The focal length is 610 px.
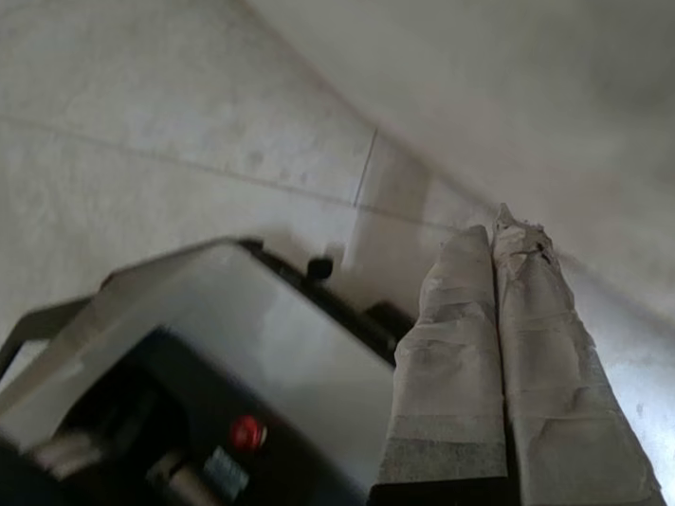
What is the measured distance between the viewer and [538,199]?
0.328 metres

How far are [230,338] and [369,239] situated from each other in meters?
0.273

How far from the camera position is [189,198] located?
0.920m

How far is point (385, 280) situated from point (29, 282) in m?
0.603

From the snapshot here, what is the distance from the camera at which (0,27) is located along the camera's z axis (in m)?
1.130

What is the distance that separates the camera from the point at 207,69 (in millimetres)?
916

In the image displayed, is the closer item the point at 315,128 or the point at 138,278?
the point at 138,278

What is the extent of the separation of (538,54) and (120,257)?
2.733 feet

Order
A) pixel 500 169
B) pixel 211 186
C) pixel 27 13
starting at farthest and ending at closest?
pixel 27 13, pixel 211 186, pixel 500 169

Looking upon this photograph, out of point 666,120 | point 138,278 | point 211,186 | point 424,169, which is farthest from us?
point 211,186

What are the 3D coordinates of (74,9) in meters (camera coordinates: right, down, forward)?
(-0.402, -0.380, 1.047)

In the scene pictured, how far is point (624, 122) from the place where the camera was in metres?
0.224

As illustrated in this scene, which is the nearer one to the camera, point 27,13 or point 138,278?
point 138,278

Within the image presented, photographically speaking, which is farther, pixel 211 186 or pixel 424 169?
pixel 211 186

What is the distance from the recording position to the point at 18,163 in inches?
42.71

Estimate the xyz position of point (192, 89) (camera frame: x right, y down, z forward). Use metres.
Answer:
(-0.200, -0.233, 0.928)

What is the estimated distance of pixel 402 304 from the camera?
0.740 m

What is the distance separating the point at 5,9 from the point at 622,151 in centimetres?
116.7

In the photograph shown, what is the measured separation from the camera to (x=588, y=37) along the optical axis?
223mm

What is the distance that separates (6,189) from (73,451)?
0.660m

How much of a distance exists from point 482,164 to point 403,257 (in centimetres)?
38.2

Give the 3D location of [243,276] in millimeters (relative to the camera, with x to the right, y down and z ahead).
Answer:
(-79, 21, 556)

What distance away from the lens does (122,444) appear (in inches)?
23.55
